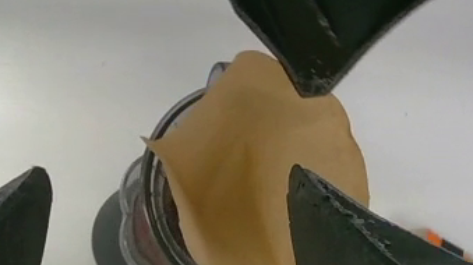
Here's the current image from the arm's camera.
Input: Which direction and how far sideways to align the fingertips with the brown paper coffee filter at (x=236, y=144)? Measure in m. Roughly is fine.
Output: right 0.03 m
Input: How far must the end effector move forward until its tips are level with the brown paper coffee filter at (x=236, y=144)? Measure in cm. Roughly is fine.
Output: 8 cm
